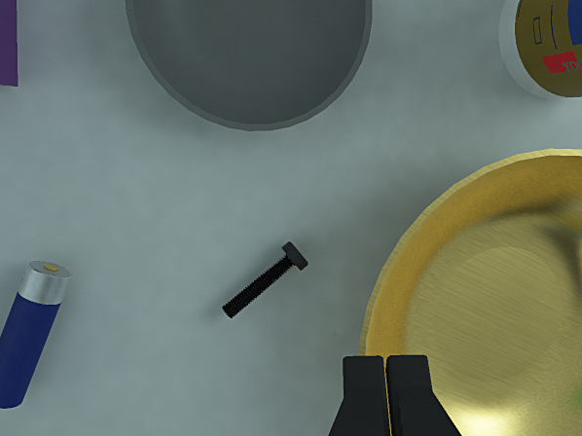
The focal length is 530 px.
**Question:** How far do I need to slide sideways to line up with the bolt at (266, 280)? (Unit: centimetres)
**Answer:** left by 4.3 cm

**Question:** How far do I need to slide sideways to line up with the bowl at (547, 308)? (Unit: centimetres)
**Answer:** right by 11.4 cm

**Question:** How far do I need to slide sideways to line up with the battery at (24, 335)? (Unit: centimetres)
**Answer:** left by 14.5 cm

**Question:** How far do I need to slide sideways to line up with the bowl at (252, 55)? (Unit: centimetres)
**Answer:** left by 4.6 cm

